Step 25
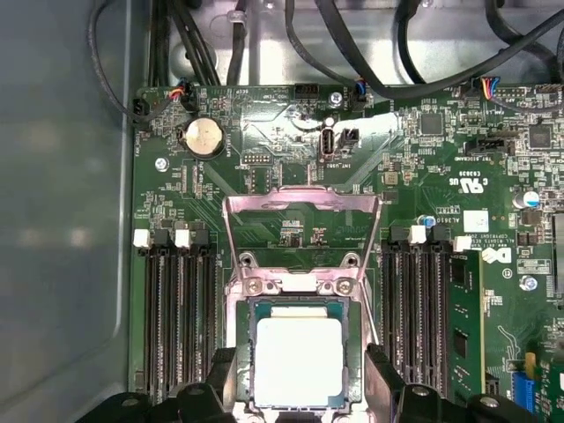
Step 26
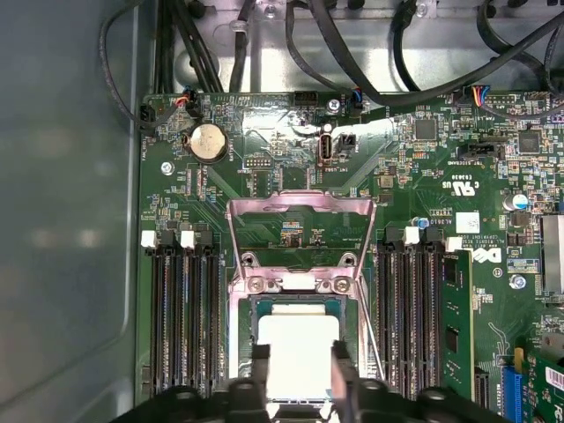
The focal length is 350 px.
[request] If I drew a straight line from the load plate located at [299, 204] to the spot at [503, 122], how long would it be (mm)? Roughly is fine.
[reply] Around 125 millimetres.
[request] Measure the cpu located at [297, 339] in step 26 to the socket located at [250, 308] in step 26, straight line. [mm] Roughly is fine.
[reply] Around 30 millimetres.
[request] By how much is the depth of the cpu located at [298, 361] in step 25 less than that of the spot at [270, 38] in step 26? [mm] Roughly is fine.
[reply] 42 millimetres.
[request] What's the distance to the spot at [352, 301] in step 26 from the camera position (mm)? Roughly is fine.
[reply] Around 190 millimetres.
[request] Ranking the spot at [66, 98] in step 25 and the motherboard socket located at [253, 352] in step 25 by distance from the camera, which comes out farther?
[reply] The motherboard socket located at [253, 352] in step 25.
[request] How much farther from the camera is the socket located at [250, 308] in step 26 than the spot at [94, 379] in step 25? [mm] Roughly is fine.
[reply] 33 millimetres.
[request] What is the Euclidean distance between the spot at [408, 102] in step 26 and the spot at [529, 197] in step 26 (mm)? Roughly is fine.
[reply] Around 87 millimetres.
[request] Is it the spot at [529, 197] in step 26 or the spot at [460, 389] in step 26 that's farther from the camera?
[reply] The spot at [529, 197] in step 26.
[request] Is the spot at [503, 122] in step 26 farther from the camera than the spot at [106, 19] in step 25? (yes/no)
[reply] Yes.
